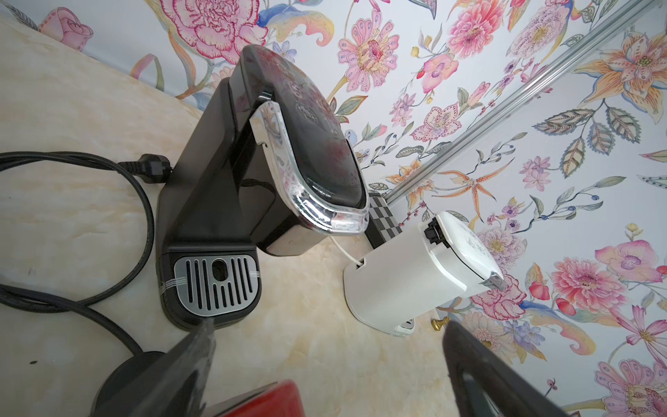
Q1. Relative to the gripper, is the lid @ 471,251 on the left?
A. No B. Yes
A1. A

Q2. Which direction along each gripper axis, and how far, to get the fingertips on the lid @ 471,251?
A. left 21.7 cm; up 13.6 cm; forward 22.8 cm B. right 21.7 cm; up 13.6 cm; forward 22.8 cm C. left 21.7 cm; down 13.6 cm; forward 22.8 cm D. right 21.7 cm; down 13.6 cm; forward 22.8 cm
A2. D

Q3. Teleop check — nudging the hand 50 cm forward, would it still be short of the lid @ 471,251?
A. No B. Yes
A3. A

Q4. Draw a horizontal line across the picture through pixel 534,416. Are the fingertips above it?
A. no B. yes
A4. B

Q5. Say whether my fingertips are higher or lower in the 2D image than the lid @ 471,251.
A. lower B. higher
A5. A

